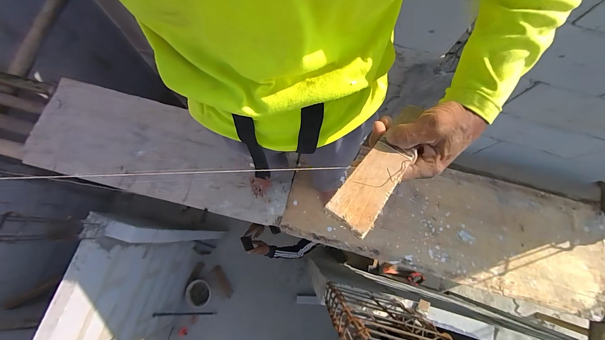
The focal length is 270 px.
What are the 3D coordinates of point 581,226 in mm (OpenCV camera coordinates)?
(1285, 261, 1232)

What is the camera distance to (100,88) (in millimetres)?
1309

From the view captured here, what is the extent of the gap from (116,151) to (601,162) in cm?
219.2

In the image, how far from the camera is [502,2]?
0.27m

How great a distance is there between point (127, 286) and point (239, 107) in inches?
75.97

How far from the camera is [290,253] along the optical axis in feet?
5.53

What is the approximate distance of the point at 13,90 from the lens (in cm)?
133.5

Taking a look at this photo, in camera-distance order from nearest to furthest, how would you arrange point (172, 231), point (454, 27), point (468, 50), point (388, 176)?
point (388, 176), point (468, 50), point (454, 27), point (172, 231)

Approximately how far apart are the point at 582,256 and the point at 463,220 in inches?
21.75

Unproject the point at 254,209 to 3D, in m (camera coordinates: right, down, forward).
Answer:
(-0.213, 0.179, 1.198)

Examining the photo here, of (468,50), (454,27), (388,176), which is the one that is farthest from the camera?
(454,27)

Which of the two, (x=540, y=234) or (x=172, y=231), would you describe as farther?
(x=172, y=231)

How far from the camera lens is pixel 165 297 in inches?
91.03

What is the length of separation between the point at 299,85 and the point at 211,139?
1.06 metres

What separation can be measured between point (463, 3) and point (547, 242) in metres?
1.14

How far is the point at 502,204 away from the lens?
1.26 m

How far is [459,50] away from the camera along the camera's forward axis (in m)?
0.87

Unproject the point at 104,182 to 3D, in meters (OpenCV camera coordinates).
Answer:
(-0.863, 0.055, 1.167)

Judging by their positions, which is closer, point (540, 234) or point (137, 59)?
point (540, 234)

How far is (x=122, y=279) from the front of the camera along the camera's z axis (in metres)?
1.63

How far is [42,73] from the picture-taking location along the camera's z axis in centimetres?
165.4

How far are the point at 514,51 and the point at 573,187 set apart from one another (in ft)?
5.96

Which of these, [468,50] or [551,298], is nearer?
[468,50]
